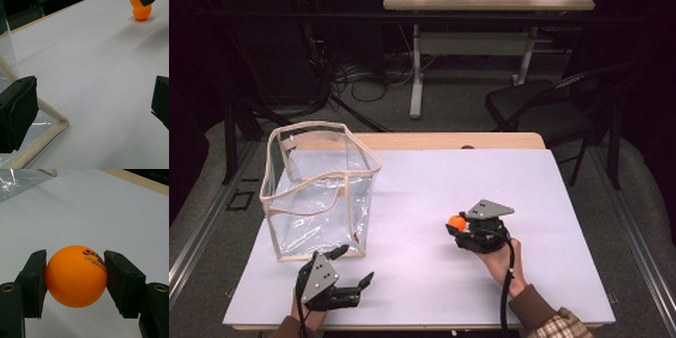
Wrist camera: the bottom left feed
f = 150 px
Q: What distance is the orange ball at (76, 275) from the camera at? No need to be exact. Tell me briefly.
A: 8 cm, roughly.
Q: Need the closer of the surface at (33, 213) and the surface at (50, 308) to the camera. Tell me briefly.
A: Looks like the surface at (50, 308).
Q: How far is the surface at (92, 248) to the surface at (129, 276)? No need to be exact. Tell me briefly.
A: Roughly 15 cm.
